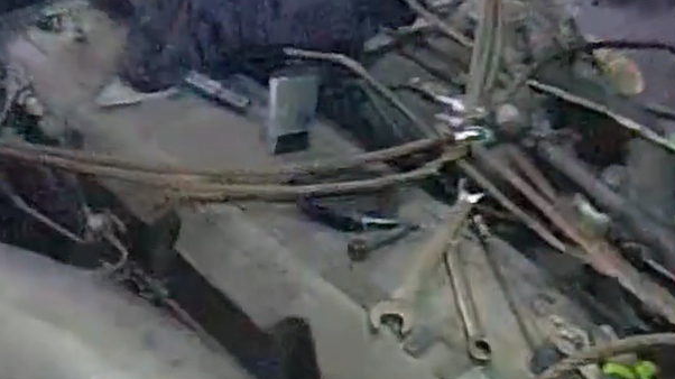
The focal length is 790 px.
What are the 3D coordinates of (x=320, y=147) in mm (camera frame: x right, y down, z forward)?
(-17, -41, 765)

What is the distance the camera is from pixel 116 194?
734mm

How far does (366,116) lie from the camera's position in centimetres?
90.5

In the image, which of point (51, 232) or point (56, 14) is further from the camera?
point (56, 14)

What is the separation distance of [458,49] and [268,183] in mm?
297

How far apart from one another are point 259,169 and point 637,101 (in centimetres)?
52.4

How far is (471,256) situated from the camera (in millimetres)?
666

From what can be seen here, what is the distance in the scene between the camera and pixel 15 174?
2.514 feet

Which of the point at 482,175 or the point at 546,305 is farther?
the point at 482,175

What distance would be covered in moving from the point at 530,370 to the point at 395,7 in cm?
46.0

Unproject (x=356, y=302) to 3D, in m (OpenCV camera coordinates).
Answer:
(0.014, 0.087, 0.615)

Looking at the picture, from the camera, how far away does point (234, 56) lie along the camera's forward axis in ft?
2.73

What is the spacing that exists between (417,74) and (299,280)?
0.36 metres

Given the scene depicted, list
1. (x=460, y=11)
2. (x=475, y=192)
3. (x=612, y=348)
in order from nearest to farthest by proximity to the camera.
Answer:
1. (x=612, y=348)
2. (x=475, y=192)
3. (x=460, y=11)

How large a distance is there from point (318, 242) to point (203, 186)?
0.438ft

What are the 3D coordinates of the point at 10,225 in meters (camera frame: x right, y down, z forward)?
(-0.323, 0.036, 0.756)

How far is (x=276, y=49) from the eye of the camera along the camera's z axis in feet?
2.78

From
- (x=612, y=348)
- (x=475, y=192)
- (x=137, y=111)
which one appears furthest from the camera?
(x=137, y=111)

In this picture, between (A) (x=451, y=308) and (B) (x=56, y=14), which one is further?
(B) (x=56, y=14)

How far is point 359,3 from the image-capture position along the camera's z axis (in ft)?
2.88

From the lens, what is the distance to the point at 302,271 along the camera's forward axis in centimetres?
64.0

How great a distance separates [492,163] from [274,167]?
200 mm

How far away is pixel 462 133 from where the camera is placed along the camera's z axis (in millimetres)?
735
